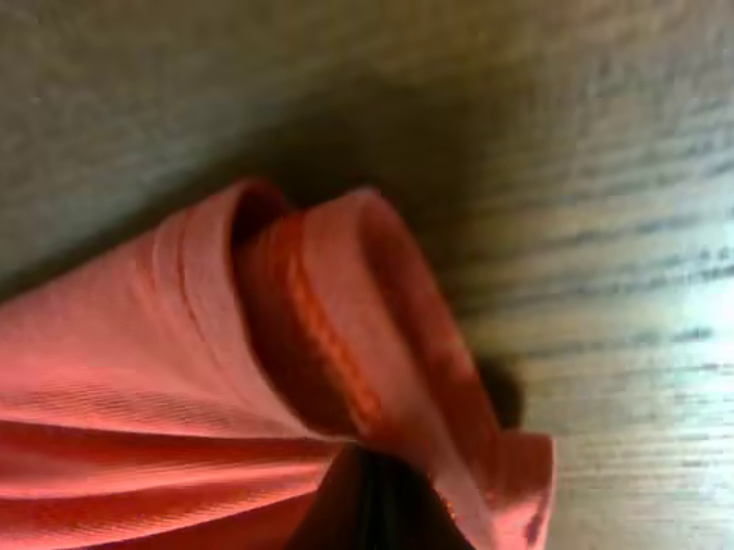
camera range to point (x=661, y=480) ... 0.09 metres
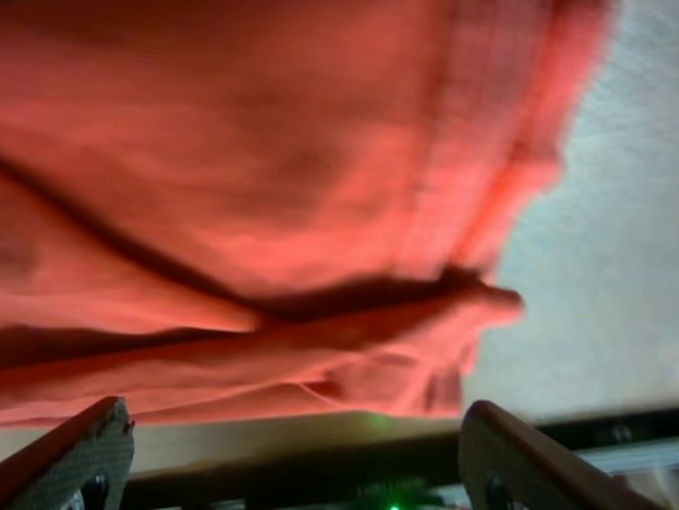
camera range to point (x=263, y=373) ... 0.13 metres
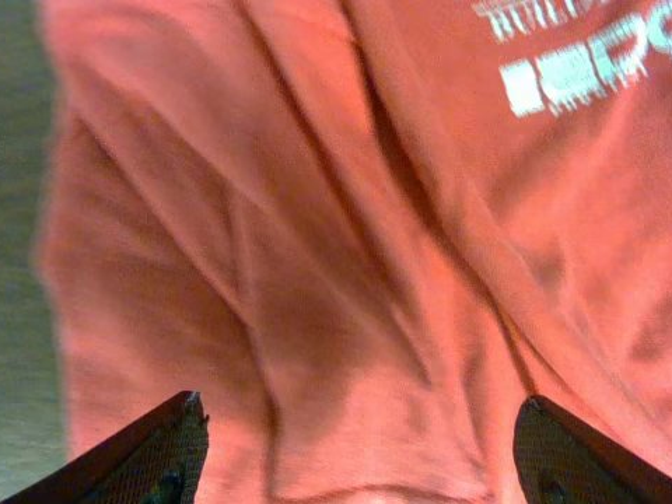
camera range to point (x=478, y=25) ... 0.14 metres
